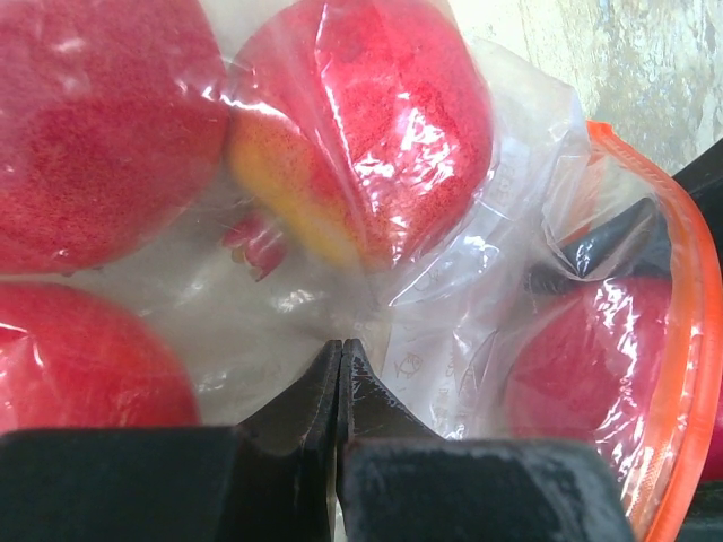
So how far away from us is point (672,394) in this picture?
approx. 10 cm
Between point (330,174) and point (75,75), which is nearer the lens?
point (75,75)
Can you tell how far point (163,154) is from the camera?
approx. 10 cm
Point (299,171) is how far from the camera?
approx. 11 cm
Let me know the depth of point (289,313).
approx. 16 cm
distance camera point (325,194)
approx. 11 cm
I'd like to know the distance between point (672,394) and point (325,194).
approx. 10 cm
